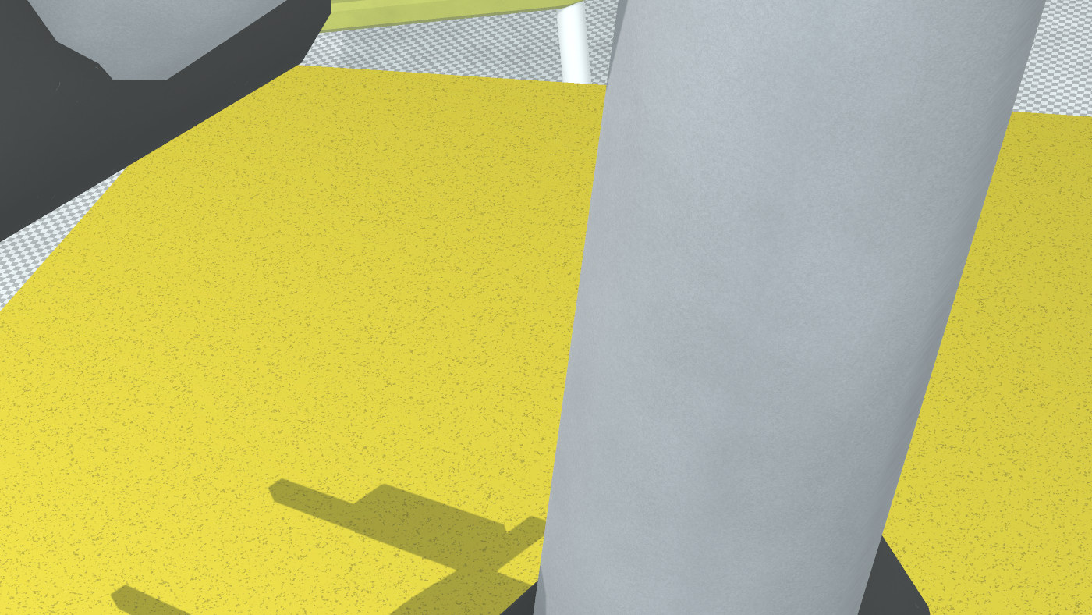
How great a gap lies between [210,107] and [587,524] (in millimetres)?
136

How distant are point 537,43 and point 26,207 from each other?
247.1 cm

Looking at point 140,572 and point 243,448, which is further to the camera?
point 243,448

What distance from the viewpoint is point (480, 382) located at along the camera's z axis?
0.921m

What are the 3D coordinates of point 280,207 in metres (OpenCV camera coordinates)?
(-0.136, -0.051, 1.061)

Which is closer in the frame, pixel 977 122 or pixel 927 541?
pixel 977 122

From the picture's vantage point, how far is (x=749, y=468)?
0.411 m

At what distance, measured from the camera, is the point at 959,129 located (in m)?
0.362

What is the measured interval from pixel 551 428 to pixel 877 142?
0.541m

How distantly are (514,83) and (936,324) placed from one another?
75.6 centimetres

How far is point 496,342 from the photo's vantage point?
3.101ft

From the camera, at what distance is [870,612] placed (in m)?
0.515

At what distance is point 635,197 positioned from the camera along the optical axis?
386 millimetres

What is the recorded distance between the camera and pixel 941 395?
0.883m

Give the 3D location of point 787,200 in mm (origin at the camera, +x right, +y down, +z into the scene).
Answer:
(42, -19, 364)

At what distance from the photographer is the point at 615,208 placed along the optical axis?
0.395 m

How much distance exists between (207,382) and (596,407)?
1.775 ft

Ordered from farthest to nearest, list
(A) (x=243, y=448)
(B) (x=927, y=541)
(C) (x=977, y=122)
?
(A) (x=243, y=448)
(B) (x=927, y=541)
(C) (x=977, y=122)

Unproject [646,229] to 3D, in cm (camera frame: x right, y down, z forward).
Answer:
(1.9, -1.4, 38.7)

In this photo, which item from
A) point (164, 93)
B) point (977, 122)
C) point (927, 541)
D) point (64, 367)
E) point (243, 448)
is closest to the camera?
point (977, 122)

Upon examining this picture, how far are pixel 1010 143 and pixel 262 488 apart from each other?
16.70 inches

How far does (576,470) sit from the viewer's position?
1.460 feet
